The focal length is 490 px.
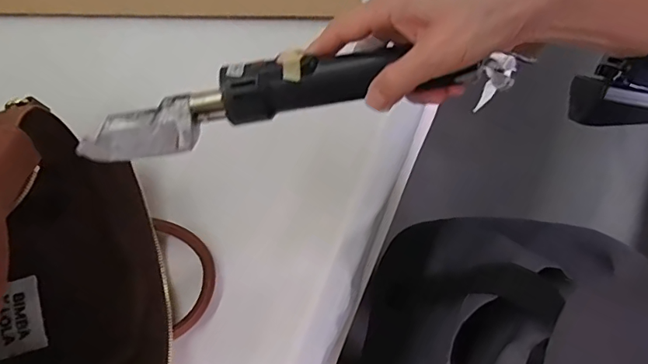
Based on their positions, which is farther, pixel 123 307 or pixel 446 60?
pixel 123 307

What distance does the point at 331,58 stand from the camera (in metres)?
0.308

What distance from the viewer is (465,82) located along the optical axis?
307mm

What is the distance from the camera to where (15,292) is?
1.317 feet

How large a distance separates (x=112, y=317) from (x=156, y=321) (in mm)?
36

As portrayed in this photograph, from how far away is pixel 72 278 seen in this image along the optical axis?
1.335 ft

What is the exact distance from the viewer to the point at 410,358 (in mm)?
506

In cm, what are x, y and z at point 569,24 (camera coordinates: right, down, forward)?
(14.1, -9.0, 27.8)

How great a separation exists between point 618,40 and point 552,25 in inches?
1.71

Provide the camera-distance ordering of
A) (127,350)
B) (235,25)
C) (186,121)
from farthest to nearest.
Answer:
(235,25) > (127,350) > (186,121)

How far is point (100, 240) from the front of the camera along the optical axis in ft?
1.367

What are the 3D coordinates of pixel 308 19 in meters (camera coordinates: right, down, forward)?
(-0.015, -0.156, 0.471)

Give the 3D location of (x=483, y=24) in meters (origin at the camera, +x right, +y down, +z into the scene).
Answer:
(0.088, -0.086, 0.267)

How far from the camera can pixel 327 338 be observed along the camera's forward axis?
409 millimetres

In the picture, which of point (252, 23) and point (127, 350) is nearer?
point (127, 350)

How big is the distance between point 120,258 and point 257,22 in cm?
25.0

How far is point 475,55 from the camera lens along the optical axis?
0.271 meters

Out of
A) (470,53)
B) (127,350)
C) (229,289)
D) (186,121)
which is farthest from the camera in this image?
(229,289)

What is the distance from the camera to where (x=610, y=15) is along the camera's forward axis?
0.273 m

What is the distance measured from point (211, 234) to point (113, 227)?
8.4 cm

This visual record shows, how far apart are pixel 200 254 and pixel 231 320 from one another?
0.207ft

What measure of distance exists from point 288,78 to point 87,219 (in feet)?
0.779
